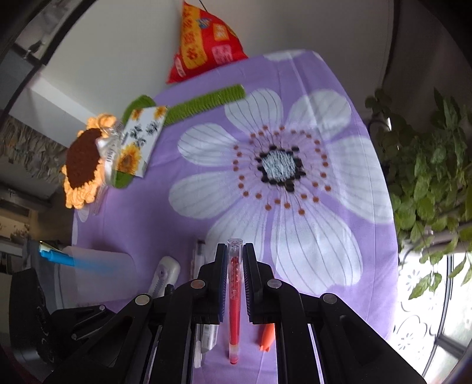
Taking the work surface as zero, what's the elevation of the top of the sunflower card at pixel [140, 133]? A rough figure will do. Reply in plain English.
Its top is 3 cm up.

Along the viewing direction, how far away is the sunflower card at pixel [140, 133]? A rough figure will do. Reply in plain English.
Estimated at 23 cm.

